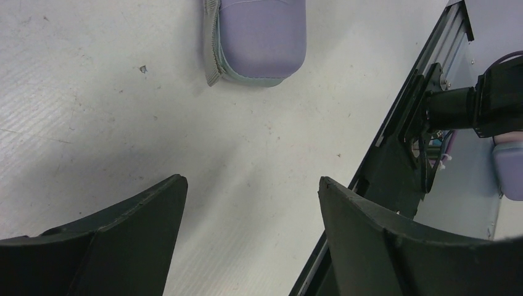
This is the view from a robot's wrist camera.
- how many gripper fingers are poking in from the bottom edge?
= Two
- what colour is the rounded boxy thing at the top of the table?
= Muted purple
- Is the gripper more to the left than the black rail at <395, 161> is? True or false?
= true
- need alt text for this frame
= Wrist-camera view of a gripper over a pale, speckled tabletop with a boxy object near the top and a dark rail along the right.
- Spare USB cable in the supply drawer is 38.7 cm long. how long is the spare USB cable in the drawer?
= The spare USB cable is 38.7 cm long.
